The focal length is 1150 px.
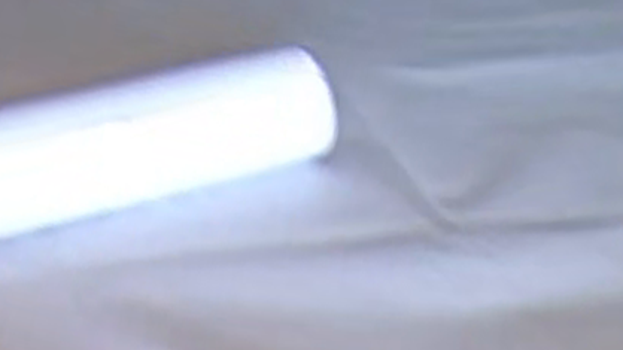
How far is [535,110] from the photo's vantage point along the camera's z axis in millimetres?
888

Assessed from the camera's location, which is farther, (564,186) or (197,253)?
(564,186)

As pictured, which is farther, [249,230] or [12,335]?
[249,230]

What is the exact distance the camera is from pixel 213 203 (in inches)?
27.91

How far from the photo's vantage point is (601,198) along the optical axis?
75.7cm

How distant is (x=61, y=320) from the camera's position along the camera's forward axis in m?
0.58

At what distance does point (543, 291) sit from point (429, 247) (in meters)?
0.07

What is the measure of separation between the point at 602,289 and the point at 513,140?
208 mm

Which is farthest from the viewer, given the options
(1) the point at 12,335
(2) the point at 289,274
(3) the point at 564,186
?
(3) the point at 564,186

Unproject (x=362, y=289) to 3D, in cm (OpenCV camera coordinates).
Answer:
(2.9, 6.5, 65.8)

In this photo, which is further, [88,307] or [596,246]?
[596,246]

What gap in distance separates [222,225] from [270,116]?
8.5cm

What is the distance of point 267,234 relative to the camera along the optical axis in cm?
68.8

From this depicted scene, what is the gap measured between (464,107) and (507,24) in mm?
195

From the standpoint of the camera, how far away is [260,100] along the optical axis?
28.64 inches

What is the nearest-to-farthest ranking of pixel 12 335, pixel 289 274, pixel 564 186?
pixel 12 335 < pixel 289 274 < pixel 564 186

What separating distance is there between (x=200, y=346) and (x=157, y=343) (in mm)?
22

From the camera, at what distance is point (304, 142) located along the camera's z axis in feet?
2.46

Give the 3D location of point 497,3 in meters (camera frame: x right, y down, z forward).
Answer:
(0.172, -0.161, 1.101)

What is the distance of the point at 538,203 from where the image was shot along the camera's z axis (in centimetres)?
74.3

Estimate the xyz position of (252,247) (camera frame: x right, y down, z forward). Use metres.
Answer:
(-0.035, 0.043, 0.678)

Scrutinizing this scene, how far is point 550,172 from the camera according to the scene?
0.80 metres

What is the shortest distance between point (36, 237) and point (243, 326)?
0.520 feet
